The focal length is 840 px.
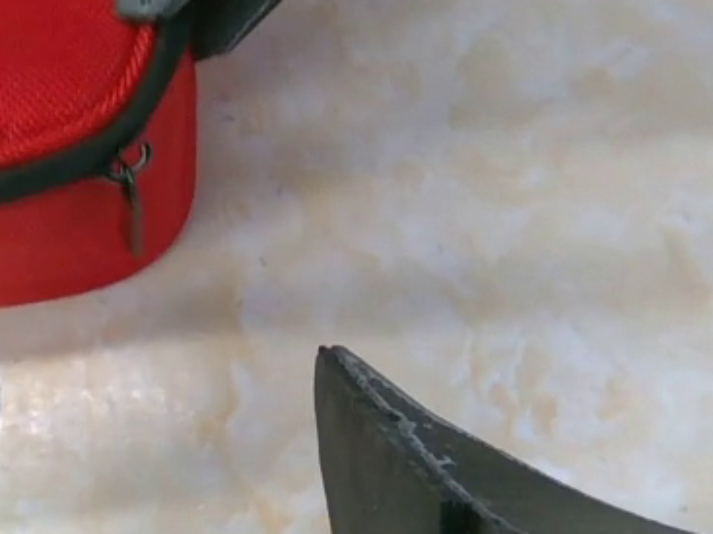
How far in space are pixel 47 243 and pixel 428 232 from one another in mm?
113

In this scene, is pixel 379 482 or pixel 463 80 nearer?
pixel 379 482

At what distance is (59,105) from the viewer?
149 millimetres

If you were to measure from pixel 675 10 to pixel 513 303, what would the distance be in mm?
111

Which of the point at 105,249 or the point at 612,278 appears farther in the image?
the point at 612,278

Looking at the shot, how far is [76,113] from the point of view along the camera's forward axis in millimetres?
149

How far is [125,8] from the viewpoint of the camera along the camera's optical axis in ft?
0.525

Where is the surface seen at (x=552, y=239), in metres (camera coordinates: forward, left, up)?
(0.260, -0.055, 0.008)

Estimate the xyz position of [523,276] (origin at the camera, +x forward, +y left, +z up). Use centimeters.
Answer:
(25.5, -4.6, -0.3)

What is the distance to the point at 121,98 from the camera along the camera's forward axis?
0.153 meters

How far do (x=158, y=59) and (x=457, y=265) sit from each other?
122 millimetres

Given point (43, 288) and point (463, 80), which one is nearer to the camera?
point (43, 288)

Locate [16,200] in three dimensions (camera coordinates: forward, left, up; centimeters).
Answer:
(15.0, 6.4, 1.2)

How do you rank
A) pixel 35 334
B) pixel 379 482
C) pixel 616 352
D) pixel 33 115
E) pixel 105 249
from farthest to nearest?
pixel 616 352 → pixel 35 334 → pixel 105 249 → pixel 33 115 → pixel 379 482

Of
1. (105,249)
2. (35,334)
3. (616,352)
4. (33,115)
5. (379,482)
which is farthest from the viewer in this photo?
(616,352)

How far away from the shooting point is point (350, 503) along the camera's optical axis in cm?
12.3

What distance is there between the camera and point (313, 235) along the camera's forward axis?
24.9cm

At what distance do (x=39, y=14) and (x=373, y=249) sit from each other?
0.125 m

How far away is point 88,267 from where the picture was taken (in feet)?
0.700

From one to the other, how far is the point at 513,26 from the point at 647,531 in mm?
218

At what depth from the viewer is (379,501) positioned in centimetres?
10.8

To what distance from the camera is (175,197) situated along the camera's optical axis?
21.7cm

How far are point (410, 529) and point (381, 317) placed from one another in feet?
0.493
